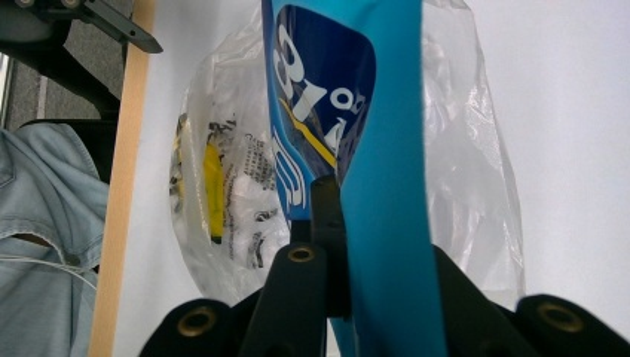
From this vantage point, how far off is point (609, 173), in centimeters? That's 28.8 centimeters.
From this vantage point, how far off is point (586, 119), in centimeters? That's 29.2 centimeters.
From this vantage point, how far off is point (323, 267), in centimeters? That's 7.0 centimeters.
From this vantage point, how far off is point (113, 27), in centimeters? That's 19.2 centimeters.
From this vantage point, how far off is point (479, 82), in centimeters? That's 21.2 centimeters.
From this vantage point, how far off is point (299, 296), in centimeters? That's 6.2 centimeters.
